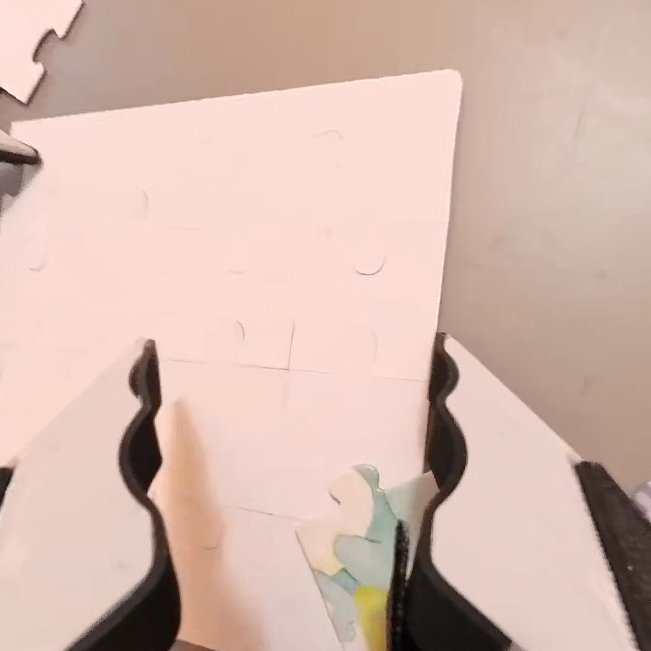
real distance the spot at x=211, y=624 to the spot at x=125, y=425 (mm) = 103
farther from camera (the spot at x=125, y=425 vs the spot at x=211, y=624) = spot at x=211, y=624
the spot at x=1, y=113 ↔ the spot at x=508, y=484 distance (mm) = 252
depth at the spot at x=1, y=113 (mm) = 230
